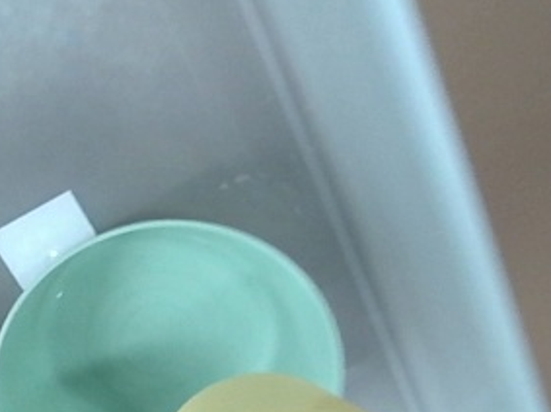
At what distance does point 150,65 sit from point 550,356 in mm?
214

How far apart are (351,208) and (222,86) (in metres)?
0.070

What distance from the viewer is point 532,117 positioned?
0.311 m

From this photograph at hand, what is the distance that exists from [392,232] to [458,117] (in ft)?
0.165

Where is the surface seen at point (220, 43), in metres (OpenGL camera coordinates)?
(-0.020, 0.057, -0.273)

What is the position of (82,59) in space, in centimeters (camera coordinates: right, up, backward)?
(-6.8, 5.1, -26.3)

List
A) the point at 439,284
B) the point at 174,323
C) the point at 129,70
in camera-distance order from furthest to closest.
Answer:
1. the point at 439,284
2. the point at 174,323
3. the point at 129,70

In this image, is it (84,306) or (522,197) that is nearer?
(84,306)

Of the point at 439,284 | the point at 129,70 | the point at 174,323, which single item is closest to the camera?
the point at 129,70

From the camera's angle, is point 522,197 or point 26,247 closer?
point 26,247

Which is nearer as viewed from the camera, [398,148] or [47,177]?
[47,177]

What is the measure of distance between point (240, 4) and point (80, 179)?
0.276 ft

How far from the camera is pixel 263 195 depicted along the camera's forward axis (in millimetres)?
291

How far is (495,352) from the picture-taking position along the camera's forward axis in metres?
0.330

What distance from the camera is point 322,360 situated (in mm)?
271

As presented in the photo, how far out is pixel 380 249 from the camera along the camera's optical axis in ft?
1.012

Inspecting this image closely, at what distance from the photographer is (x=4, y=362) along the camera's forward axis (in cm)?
24.8

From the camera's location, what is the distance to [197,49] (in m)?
0.272

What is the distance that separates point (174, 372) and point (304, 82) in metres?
0.124

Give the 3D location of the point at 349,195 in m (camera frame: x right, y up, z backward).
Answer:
(0.028, 0.004, -0.299)

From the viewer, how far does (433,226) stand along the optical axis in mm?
310

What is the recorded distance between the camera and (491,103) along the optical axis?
305mm

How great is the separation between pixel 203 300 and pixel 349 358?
0.069 meters
